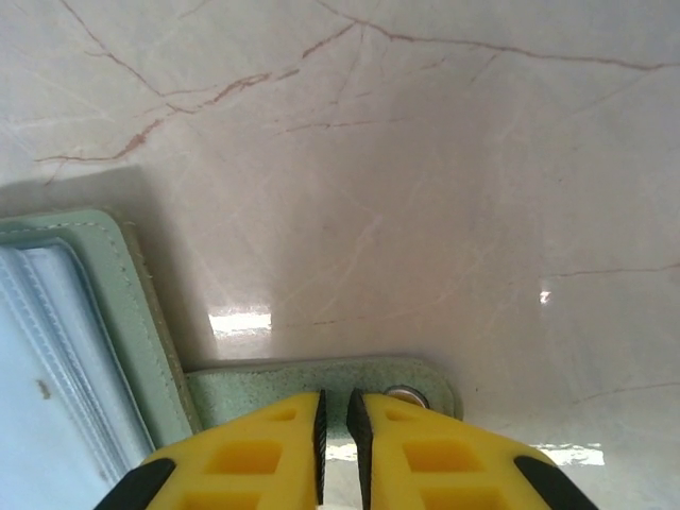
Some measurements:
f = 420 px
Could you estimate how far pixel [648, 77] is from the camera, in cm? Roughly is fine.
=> 6 centimetres or so.
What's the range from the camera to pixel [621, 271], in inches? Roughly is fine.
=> Roughly 3 inches.
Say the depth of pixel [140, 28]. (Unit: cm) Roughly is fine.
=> Depth: 7 centimetres.
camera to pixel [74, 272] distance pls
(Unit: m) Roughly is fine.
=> It's about 0.08 metres away.
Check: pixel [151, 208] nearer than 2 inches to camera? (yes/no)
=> no
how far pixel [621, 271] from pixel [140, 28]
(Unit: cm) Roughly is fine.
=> Somewhere around 9 centimetres.
